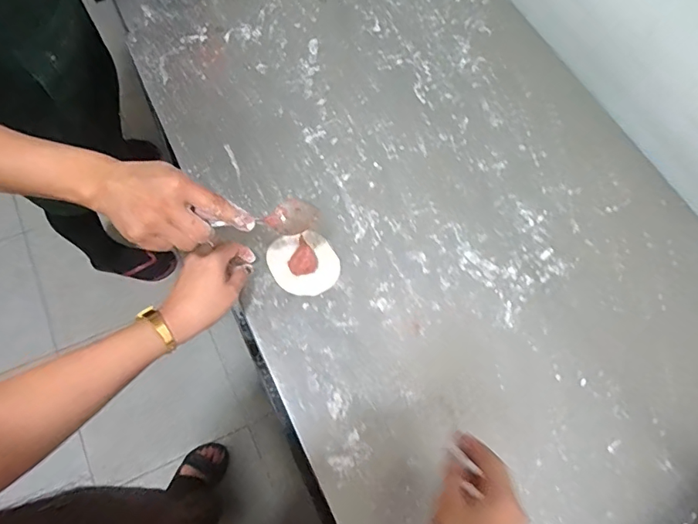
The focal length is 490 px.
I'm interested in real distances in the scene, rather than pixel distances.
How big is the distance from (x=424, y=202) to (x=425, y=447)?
0.30m

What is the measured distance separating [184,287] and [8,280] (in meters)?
1.18

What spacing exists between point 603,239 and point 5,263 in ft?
4.86

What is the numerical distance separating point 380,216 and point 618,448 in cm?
37.2

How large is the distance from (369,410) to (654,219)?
1.515ft

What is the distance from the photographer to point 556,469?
1.782ft

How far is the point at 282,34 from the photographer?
0.74 m

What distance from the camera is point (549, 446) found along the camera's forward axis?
55.2 centimetres

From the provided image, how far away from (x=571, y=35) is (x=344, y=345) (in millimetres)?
712

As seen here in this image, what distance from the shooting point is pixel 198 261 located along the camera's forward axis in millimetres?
498

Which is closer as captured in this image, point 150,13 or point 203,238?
point 203,238

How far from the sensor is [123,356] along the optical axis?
1.346 feet

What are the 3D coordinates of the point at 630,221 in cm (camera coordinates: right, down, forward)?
(36.8, -5.3, 68.3)

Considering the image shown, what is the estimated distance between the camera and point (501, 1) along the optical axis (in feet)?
2.75

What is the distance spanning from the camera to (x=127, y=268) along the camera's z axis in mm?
1324

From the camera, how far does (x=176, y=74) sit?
2.254 ft

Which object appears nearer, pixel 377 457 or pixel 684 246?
pixel 377 457

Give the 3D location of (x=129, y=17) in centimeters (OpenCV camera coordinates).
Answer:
(-33.0, -36.8, 71.0)

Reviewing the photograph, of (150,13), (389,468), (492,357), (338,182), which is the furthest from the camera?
(150,13)

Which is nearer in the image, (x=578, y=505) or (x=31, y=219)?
(x=578, y=505)

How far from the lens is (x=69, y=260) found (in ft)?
4.32

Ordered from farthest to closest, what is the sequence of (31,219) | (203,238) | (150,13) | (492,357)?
(31,219) → (150,13) → (492,357) → (203,238)

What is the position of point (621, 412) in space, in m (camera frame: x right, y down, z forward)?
(0.303, 0.168, 0.579)
